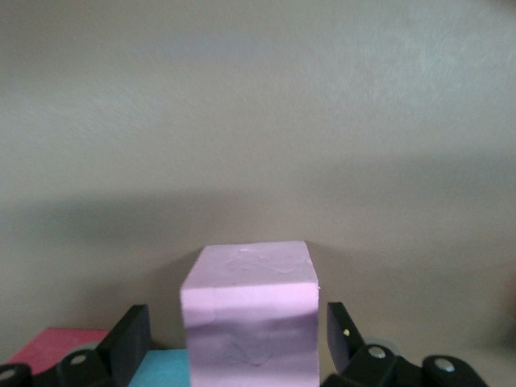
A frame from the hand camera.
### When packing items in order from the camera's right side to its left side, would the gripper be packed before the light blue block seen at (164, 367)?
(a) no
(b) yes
b

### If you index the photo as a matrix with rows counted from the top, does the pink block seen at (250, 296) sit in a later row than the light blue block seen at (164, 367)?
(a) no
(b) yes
a

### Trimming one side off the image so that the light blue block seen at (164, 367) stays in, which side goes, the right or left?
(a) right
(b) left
a

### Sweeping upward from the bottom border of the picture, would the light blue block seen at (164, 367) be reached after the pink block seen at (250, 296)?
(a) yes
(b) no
b

